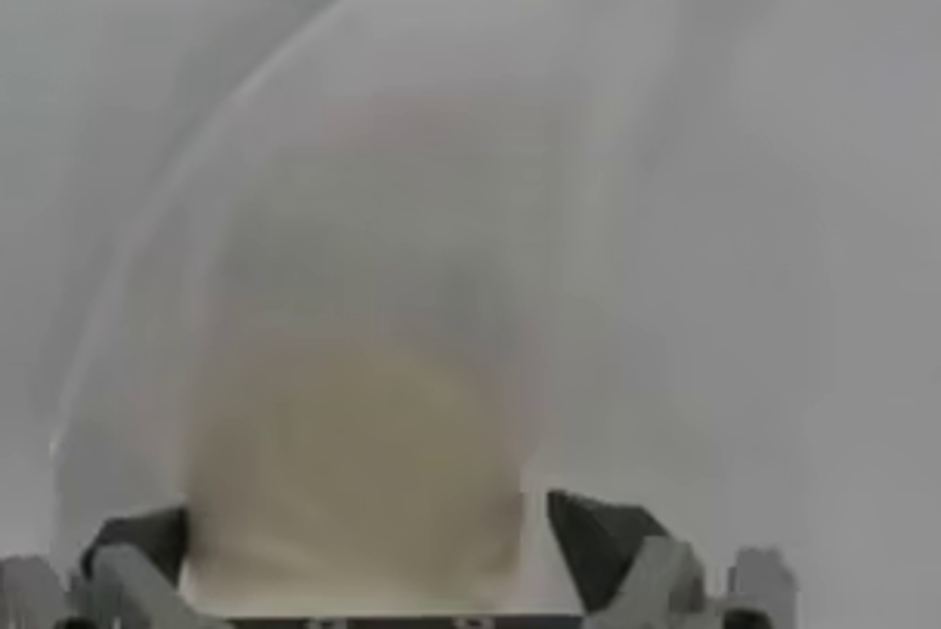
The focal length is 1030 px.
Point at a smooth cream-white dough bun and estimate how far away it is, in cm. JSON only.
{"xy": [354, 484], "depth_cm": 25.9}
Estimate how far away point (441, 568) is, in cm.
26.0
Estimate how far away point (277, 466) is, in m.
0.26
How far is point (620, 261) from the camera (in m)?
0.25
